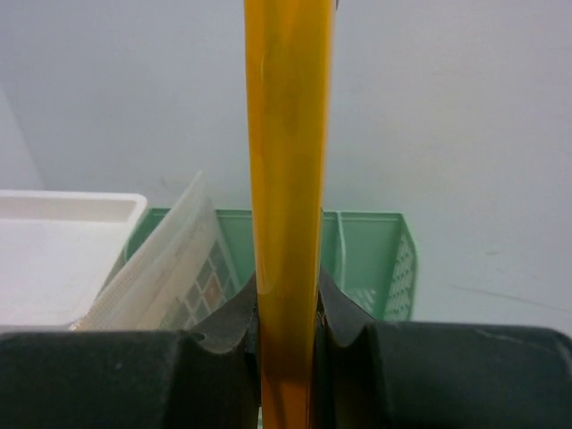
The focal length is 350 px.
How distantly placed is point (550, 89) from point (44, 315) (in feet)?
1.78

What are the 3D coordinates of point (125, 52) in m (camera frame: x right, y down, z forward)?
(-0.254, -0.267, 0.551)

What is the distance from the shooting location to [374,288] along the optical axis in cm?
46.7

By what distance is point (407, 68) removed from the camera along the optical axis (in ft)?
1.29

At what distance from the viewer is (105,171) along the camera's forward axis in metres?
0.71

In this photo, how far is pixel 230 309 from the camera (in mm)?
95

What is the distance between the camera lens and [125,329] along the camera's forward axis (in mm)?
262

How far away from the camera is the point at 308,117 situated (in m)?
0.06

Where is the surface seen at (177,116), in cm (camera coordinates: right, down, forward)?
(-17.7, -16.9, 56.6)

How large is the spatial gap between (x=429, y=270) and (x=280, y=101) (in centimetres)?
49.1

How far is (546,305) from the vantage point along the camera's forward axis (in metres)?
0.45

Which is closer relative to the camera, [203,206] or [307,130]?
[307,130]

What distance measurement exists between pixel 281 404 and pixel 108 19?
2.062 feet

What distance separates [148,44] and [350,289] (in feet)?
1.52

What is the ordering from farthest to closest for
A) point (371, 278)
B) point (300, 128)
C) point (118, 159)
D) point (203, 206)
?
point (118, 159) > point (371, 278) > point (203, 206) > point (300, 128)

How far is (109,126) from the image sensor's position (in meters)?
0.64

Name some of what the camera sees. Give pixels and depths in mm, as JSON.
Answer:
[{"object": "folder", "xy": [288, 178], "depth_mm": 70}, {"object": "rack", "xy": [366, 255], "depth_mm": 445}]

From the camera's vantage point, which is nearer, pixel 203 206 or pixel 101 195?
pixel 203 206
